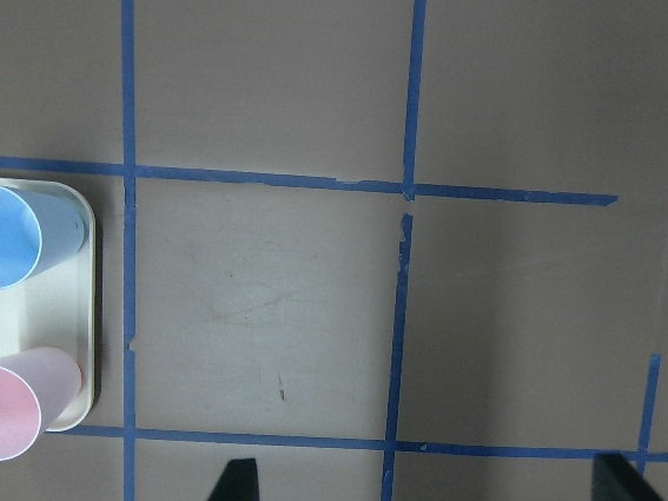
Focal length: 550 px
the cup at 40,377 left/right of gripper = left
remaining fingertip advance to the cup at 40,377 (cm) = 26.0
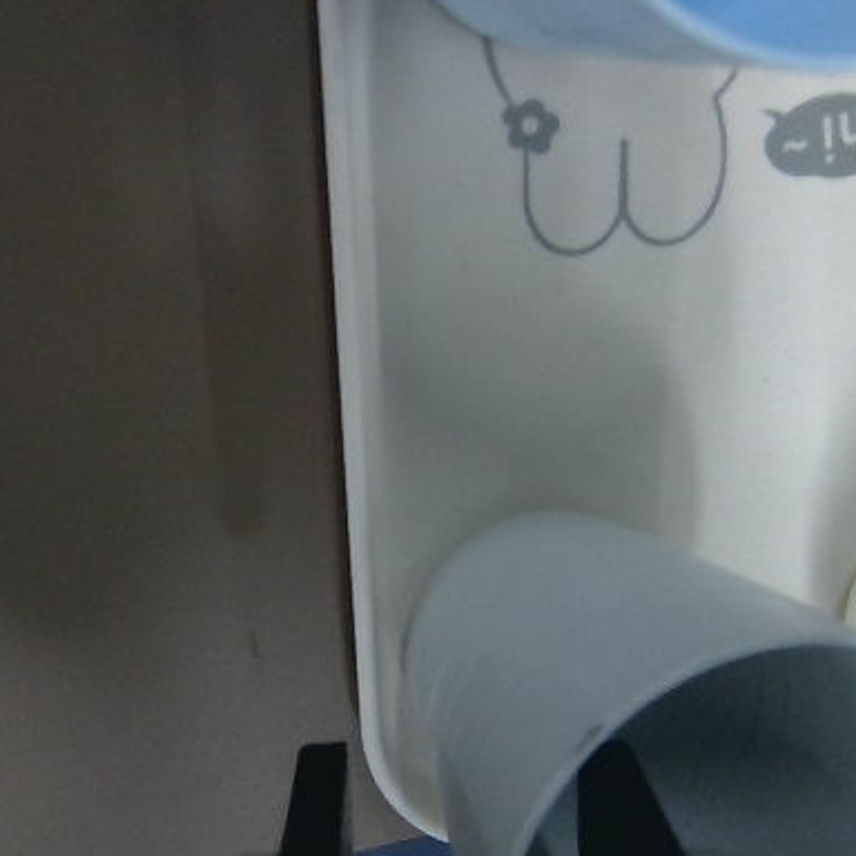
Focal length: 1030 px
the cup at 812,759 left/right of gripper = right
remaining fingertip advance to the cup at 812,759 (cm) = 2.6
